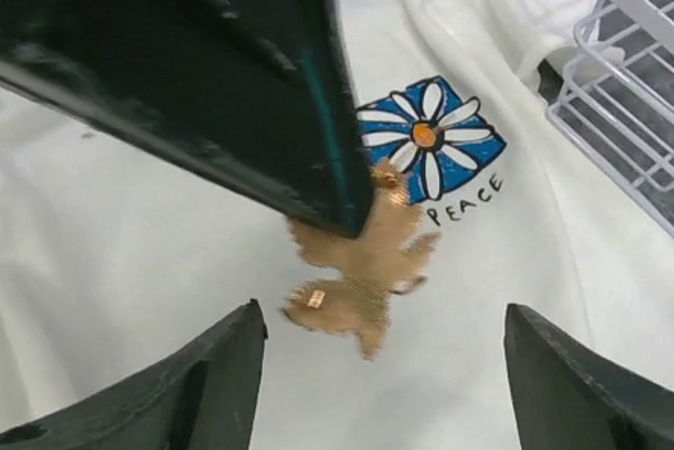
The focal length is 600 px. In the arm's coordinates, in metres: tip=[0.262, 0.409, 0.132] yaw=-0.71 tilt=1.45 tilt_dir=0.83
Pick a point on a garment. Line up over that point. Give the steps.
Garment: pixel (70, 257)
Spot straight below the gripper: (384, 322)
Gap right in the image: about -0.114 m
Gap up in the image: about 0.067 m
Image right, in the arm's axes = (cos(yaw), sin(yaw)) = (cos(-0.71), sin(-0.71)) = (0.758, -0.652)
Image up, in the arm's axes = (-sin(yaw), cos(yaw)) = (0.652, 0.758)
Move = gap right * image right + gap up * image up = -0.114 * (0.758, -0.652) + 0.067 * (0.652, 0.758) = (-0.043, 0.125) m
Goal = tip + move = (0.262, 0.409) + (-0.043, 0.125) = (0.219, 0.534) m
Length of the move = sqrt((-0.043)^2 + 0.125^2) = 0.132 m
Lined up before moving (within 0.02 m)? 0.132 >= 0.02, so no
